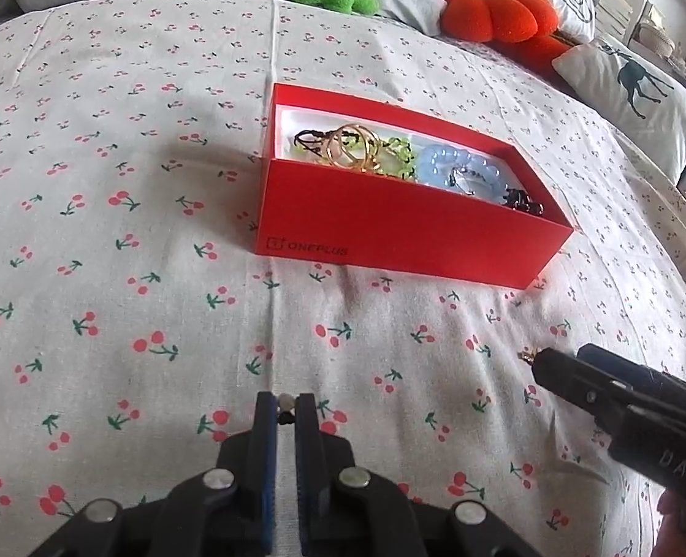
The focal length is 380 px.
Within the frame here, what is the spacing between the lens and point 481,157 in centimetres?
24.2

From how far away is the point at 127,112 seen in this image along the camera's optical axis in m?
0.231

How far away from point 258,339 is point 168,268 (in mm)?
53

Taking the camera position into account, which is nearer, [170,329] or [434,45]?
[170,329]

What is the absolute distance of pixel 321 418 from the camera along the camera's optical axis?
13.8cm

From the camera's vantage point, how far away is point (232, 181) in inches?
8.24

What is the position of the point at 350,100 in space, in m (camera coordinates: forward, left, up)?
(0.217, -0.008, 0.111)

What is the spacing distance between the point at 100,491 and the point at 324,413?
0.295 feet

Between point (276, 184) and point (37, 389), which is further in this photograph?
point (276, 184)

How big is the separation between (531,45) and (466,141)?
0.757 m

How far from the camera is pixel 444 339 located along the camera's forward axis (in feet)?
0.602

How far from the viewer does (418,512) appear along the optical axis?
66mm

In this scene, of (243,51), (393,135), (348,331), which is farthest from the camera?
(243,51)

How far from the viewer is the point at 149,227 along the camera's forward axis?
0.167 metres

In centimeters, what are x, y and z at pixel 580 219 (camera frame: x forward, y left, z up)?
(32.6, -24.4, 6.4)

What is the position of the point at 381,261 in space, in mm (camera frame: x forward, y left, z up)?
(199, -20, 9)

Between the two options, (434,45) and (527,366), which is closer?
(527,366)

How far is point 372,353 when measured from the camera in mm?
169

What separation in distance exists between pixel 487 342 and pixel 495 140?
0.148m

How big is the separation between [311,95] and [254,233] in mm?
95

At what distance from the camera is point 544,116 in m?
0.468

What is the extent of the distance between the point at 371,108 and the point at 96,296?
190mm

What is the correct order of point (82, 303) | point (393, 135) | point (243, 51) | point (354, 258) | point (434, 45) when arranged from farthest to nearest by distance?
point (434, 45)
point (243, 51)
point (393, 135)
point (354, 258)
point (82, 303)
